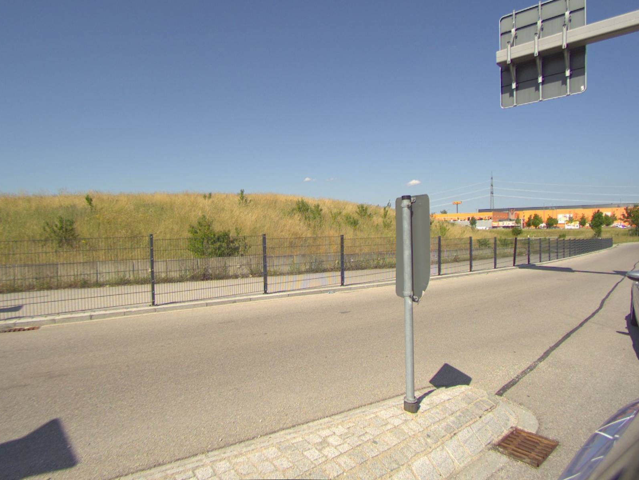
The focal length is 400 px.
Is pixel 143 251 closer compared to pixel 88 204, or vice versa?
pixel 143 251

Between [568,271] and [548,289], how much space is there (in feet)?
25.2

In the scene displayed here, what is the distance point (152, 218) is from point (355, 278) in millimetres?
12149

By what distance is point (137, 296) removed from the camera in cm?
903

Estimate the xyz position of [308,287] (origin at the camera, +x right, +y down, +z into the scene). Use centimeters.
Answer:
(-29, 113, 995)

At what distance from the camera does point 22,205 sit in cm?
1775

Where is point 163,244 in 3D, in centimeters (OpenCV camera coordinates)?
(-679, 17, 1684)

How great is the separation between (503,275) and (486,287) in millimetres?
4319

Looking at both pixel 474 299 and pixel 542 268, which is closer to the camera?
pixel 474 299

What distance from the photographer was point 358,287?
10.7 metres

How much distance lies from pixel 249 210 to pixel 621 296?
778 inches

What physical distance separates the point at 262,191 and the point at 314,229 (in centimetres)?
1511

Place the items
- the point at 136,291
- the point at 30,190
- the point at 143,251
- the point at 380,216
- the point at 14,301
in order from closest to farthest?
1. the point at 14,301
2. the point at 136,291
3. the point at 143,251
4. the point at 30,190
5. the point at 380,216

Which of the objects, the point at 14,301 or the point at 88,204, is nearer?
the point at 14,301

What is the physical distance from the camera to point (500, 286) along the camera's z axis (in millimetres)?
11729

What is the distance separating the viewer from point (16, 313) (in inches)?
271

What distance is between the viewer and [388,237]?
29722 mm

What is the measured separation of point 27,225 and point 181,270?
24.7 ft

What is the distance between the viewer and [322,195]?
42.4 meters

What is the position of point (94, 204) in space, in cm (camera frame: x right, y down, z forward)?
(-1177, -177, 1990)

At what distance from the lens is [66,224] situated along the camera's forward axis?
14.3 metres

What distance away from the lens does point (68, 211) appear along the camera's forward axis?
17.2 meters

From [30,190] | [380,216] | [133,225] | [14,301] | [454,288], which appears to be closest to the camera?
[14,301]
